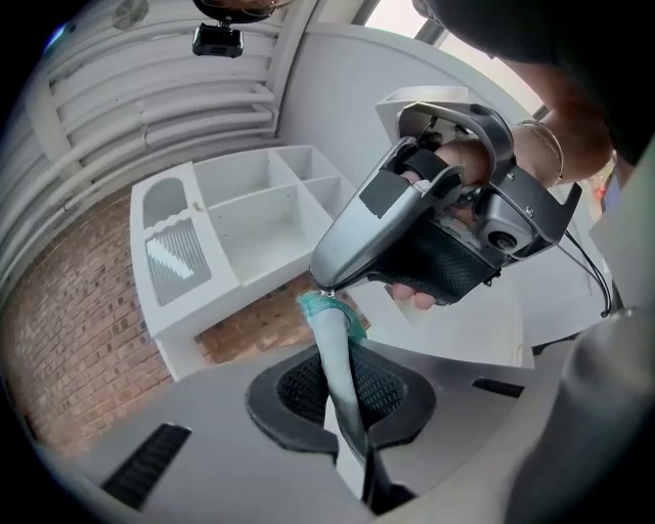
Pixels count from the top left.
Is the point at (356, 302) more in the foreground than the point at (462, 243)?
no
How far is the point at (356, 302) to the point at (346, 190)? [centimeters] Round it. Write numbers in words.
sixty-one centimetres
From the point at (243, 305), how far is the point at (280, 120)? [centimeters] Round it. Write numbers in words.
one hundred seventy-one centimetres
